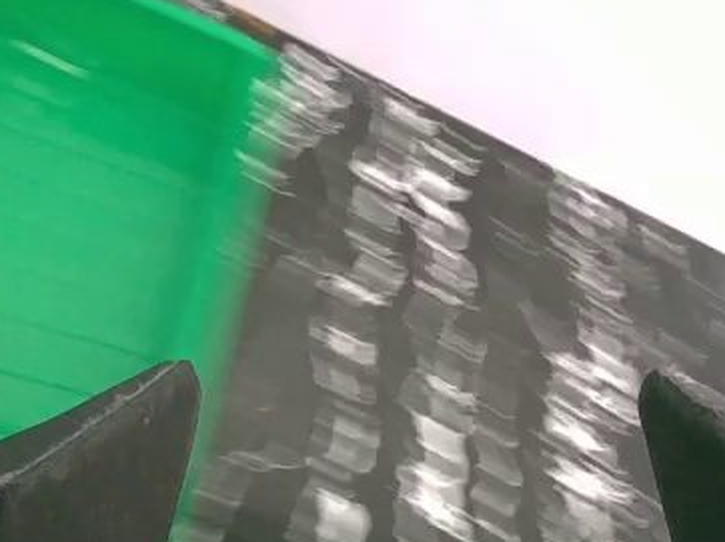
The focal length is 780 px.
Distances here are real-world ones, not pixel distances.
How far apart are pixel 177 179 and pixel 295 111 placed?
0.362 feet

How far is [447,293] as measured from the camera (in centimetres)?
49.1

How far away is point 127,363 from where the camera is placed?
0.375m

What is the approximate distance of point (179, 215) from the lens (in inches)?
16.96

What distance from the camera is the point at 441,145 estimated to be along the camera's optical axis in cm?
56.8

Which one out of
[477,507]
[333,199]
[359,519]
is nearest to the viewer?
[359,519]

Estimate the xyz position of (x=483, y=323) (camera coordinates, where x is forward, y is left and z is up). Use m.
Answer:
(0.491, -0.077, -0.033)

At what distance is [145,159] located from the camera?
44.0 centimetres

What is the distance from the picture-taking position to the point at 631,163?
0.628 meters

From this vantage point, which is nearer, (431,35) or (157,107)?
(157,107)

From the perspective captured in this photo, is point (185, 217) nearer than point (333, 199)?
Yes

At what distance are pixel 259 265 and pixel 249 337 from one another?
4.7 centimetres

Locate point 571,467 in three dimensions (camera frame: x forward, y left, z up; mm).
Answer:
(459, -126, -118)

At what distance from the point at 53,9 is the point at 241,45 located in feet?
0.332

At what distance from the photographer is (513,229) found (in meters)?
0.553

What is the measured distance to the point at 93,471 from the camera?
0.365ft

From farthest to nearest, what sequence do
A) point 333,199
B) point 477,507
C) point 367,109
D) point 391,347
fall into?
point 367,109 > point 333,199 > point 391,347 > point 477,507

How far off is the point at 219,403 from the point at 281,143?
7.25 inches

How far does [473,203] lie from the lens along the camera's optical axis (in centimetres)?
54.9

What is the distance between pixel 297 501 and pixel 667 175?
428 mm

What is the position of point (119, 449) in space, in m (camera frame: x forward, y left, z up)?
(0.119, 0.036, -0.027)

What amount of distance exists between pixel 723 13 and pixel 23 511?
540mm
